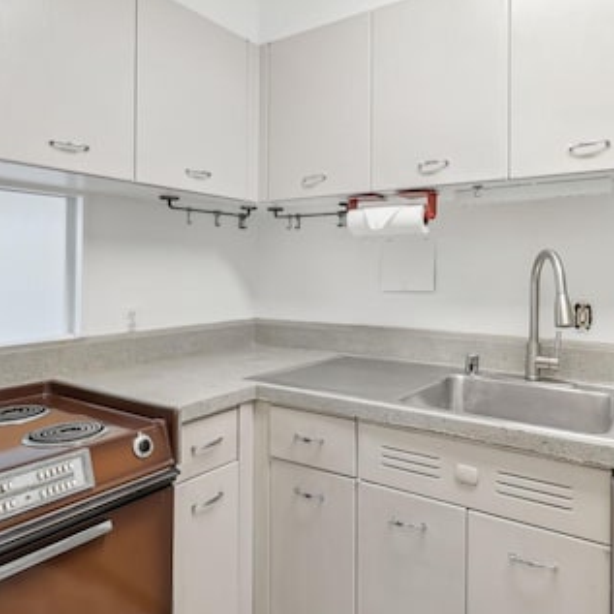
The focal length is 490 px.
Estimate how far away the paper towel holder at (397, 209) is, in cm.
169.6
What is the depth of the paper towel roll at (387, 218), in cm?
167.9
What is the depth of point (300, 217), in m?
2.297
